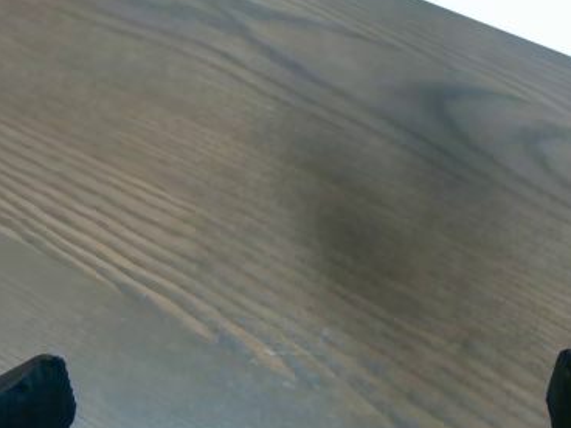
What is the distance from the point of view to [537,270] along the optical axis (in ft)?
1.195

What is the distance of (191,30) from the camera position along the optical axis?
0.442 meters

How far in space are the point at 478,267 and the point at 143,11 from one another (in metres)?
0.358

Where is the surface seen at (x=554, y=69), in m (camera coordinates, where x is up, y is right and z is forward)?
(0.127, 0.235, 0.429)

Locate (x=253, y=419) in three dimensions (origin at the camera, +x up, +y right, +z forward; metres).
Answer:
(-0.132, -0.020, 0.328)

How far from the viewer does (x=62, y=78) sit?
42.3 centimetres

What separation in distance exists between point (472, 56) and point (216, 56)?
223mm

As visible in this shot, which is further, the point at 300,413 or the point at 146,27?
the point at 146,27

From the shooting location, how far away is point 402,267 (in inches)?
14.36

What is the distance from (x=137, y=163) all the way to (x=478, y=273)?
27.0 cm

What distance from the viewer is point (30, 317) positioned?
0.351 m

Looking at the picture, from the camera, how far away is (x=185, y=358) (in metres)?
0.341

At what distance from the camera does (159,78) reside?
42.4cm

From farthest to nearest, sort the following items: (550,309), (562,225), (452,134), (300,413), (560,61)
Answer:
(560,61)
(452,134)
(562,225)
(550,309)
(300,413)

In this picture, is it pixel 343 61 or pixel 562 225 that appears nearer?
pixel 562 225

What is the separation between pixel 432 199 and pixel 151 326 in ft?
0.739

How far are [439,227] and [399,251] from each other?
0.124ft

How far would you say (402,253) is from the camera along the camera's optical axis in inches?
14.50

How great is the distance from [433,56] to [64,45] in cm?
32.1

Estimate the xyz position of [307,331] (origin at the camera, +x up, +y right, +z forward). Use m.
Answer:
(-0.080, 0.016, 0.348)

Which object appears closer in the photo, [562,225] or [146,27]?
[562,225]

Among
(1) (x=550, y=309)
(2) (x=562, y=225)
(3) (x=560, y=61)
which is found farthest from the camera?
(3) (x=560, y=61)

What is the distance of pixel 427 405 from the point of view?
0.331m
